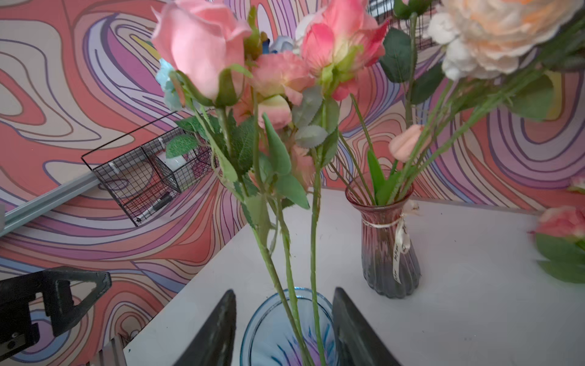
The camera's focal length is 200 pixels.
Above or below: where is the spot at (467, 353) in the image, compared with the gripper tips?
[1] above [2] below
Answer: [2] below
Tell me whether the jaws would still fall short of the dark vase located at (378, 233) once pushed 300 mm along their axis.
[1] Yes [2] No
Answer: [2] No
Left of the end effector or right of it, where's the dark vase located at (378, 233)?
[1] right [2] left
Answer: [1] right
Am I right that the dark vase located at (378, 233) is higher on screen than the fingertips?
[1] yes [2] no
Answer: [1] yes
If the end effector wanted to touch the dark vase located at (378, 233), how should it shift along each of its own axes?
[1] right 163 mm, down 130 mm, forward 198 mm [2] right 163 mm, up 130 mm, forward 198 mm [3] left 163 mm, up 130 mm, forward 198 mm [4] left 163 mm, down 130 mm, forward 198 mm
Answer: [1] right 163 mm, down 130 mm, forward 198 mm
